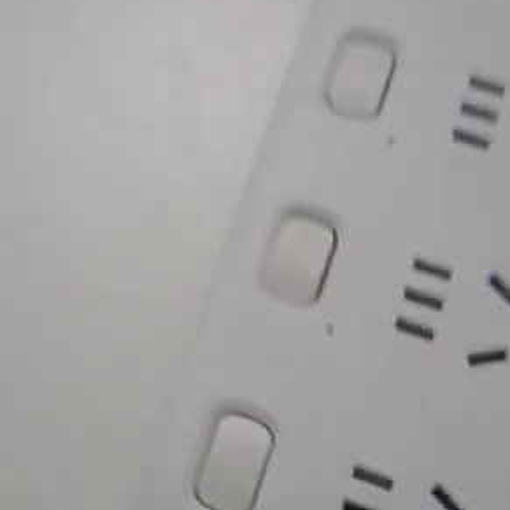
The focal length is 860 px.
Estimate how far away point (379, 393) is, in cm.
17.1
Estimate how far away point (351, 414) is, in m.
0.170
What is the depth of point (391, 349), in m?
0.174
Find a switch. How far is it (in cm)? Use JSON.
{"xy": [237, 453], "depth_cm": 16.9}
